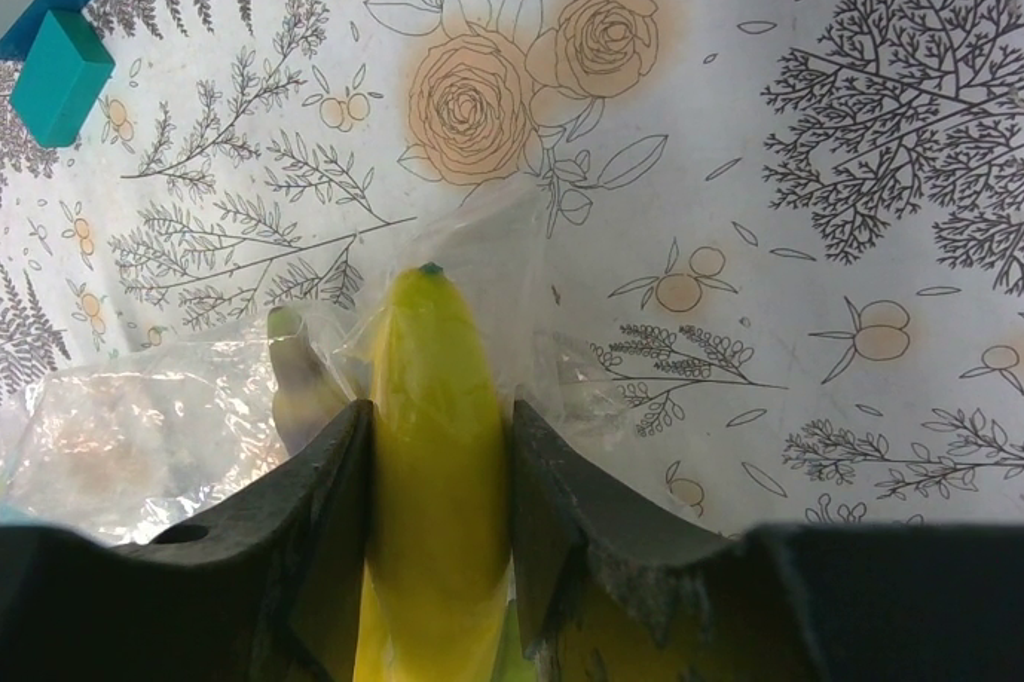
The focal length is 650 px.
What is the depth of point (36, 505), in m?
0.378
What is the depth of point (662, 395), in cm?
18.1
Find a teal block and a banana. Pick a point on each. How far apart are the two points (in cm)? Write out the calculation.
Teal block: at (67, 69), depth ~ 23.8 cm
Banana: at (439, 549), depth ~ 12.9 cm
Gap across the image ~ 19.9 cm
Depth gap = 23.8 - 12.9 = 10.9 cm
Total distance = sqrt(gap across the image**2 + depth gap**2) = sqrt(19.9**2 + 10.9**2) = 22.7 cm
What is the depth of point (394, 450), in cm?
13.2
